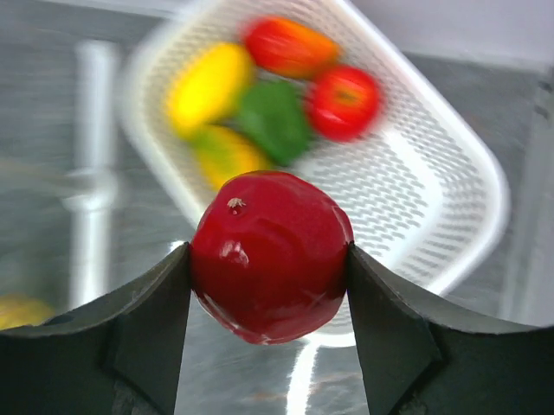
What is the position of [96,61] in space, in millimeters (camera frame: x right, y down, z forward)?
(-232, -190, 435)

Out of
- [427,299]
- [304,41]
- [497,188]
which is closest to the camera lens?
[427,299]

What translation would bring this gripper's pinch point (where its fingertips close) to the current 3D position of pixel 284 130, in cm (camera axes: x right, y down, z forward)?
(1.1, -9.9, 19.5)

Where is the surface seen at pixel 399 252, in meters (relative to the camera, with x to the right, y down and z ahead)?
(0.136, 0.049, 0.371)

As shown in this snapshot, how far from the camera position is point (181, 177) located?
33.4cm

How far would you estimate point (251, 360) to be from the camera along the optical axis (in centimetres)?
38.6

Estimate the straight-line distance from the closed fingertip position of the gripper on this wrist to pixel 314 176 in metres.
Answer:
0.255

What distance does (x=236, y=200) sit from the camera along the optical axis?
0.418 ft

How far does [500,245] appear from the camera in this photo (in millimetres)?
369

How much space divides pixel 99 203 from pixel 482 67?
47.3 centimetres

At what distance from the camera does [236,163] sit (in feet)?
1.113

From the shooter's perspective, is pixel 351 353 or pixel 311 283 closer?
pixel 311 283

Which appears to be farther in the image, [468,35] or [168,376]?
[468,35]

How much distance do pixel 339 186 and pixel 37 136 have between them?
0.398 meters

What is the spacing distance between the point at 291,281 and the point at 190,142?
0.287 m

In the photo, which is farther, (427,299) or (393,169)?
(393,169)

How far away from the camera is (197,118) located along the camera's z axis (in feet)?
1.208

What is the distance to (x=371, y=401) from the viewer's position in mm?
110

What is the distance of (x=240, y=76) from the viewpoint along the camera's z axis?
37.1 centimetres

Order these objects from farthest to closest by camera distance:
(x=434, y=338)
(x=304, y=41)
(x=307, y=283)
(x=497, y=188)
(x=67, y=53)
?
(x=67, y=53) → (x=304, y=41) → (x=497, y=188) → (x=307, y=283) → (x=434, y=338)

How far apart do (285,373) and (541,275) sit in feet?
0.967

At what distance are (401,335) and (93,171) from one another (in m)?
0.408

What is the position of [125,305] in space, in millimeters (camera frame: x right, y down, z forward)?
(-38, 25, 85)

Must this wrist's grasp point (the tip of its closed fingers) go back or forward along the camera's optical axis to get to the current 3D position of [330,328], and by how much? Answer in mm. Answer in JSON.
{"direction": "forward", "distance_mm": 157}

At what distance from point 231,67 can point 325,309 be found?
0.309m

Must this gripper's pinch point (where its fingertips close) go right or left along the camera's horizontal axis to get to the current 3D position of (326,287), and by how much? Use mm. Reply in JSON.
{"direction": "right", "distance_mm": 22}

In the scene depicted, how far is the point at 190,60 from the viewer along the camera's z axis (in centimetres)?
37.5
